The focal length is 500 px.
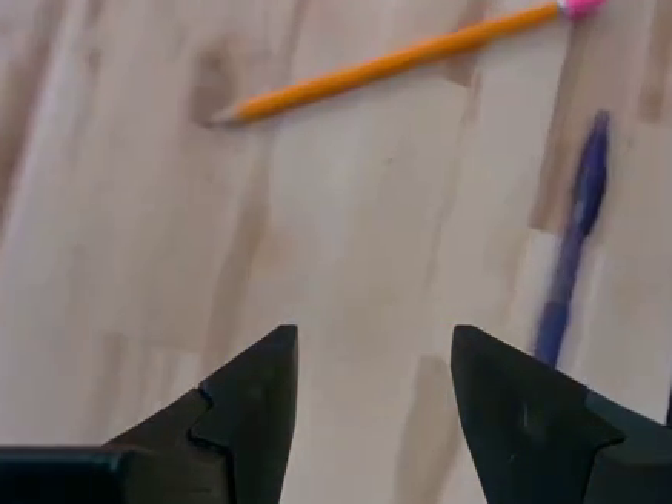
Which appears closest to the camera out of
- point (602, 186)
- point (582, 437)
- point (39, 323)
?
point (582, 437)

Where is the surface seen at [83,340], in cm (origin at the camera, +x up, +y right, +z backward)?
(-3.6, -10.3, -20.2)

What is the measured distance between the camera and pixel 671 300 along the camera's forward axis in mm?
248

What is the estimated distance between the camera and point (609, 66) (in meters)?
0.248

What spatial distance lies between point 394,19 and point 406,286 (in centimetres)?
12.2

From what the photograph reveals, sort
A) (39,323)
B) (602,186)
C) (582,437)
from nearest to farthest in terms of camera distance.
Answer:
(582,437) → (39,323) → (602,186)

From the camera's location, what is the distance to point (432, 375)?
22.6cm

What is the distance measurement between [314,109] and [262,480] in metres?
0.178

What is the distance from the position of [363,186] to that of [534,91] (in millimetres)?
97

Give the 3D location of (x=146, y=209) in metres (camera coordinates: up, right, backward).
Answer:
(0.018, -0.079, -0.208)

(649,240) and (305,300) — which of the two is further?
(649,240)

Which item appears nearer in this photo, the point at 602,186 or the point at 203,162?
the point at 203,162

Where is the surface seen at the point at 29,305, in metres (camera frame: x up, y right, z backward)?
(-0.021, -0.123, -0.199)

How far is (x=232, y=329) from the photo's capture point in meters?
0.212

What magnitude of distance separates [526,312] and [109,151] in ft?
0.652

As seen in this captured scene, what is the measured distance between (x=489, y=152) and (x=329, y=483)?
167 millimetres

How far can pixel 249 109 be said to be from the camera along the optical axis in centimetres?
21.5

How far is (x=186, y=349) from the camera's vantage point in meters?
0.208

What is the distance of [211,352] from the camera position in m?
0.210

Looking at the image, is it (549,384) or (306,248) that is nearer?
(549,384)

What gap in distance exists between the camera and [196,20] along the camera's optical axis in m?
0.214

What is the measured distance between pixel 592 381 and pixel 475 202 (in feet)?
0.346

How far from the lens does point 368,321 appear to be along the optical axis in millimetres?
222
